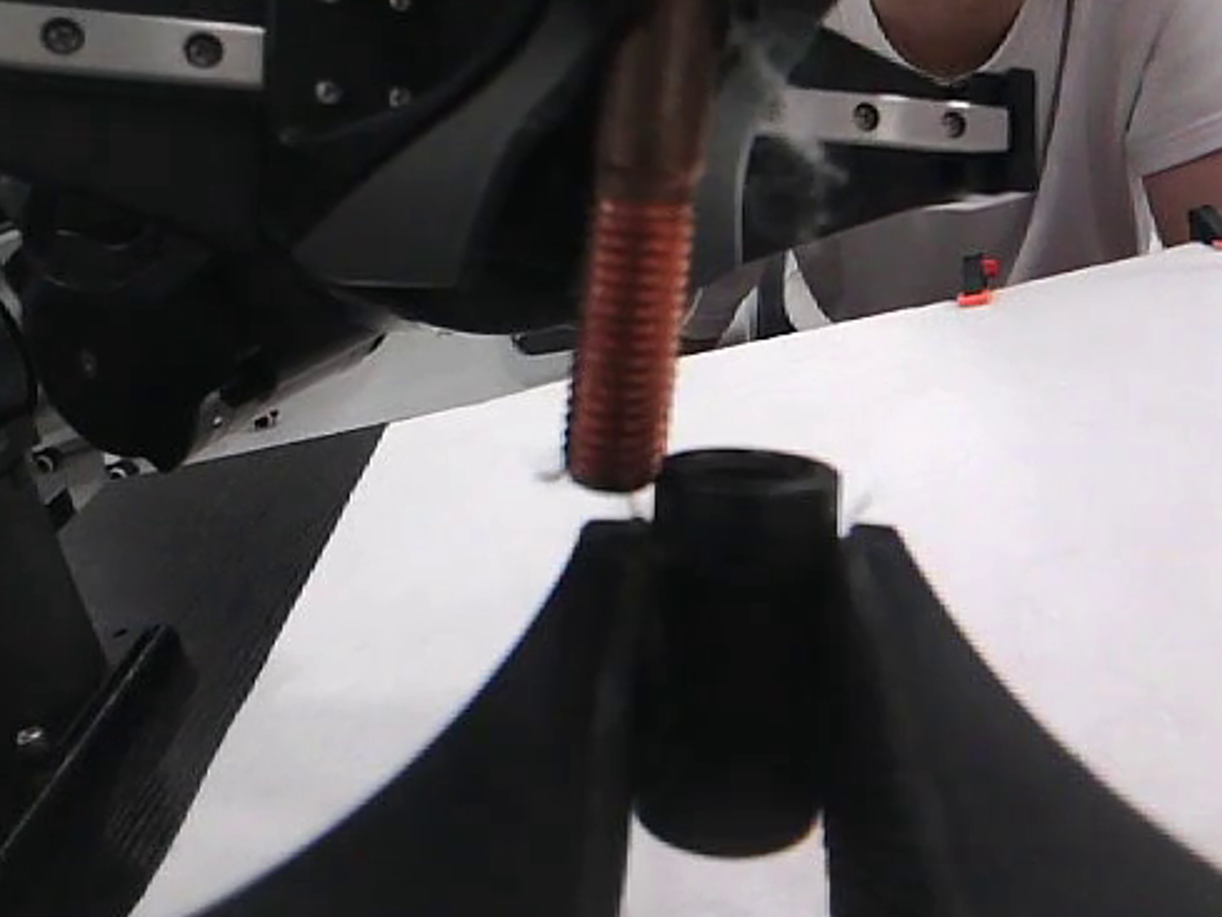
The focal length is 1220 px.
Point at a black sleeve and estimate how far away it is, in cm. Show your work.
Position in the image: (733, 643)
Endpoints: (723, 858), (758, 450)
Span in the image = sqrt((758 - 723)**2 + (858 - 450)**2) = 409 px
Real span ~ 3.4 cm
Distance = focal length * real span / span in the image = 1220 * 3.4 / 409 = 10.1 cm
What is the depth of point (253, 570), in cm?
50.9
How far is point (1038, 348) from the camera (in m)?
0.586
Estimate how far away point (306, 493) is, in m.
0.582
